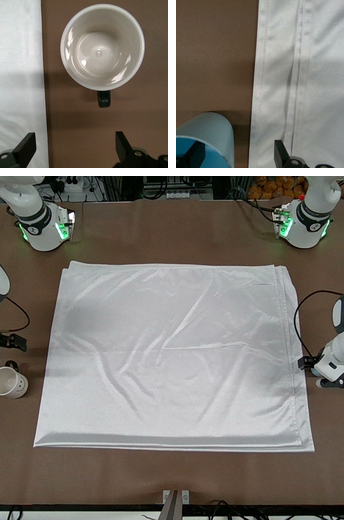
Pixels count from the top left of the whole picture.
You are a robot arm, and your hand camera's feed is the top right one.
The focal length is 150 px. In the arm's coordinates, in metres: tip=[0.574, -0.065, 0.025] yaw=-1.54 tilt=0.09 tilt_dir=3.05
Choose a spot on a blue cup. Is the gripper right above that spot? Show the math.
Blue cup: at (207, 138)
Where the gripper would land: (239, 148)
Offset right in the image ≈ -0.020 m
Offset up in the image ≈ 0.036 m
Image right, in the arm's axes = (cos(yaw), sin(yaw)) = (cos(-1.54), sin(-1.54)) = (0.031, -1.000)
Image up, in the arm's axes = (-sin(yaw), cos(yaw)) = (1.000, 0.031)
Move = offset right * image right + offset up * image up = -0.020 * (0.031, -1.000) + 0.036 * (1.000, 0.031) = (0.035, 0.021) m
Target = tip + move = (0.574, -0.065) + (0.035, 0.021) = (0.609, -0.044) m
Length of the move = sqrt(0.035^2 + 0.021^2) = 0.041 m
Lined up (within 0.02 m)? 0.041 >= 0.02, so no
